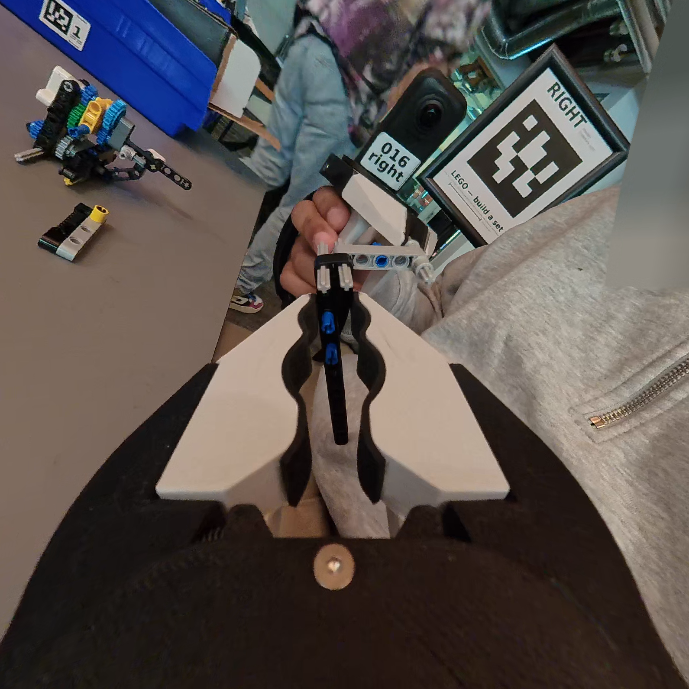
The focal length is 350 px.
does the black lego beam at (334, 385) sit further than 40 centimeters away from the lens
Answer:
nope
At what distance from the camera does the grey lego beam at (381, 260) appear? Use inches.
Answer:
approx. 6.2 inches
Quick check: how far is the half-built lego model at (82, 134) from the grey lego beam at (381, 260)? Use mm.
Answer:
approx. 214 millimeters
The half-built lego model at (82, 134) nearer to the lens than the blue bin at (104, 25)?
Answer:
yep
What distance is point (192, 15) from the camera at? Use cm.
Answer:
approx. 38.7 centimeters
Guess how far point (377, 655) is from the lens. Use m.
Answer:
approx. 0.044 meters
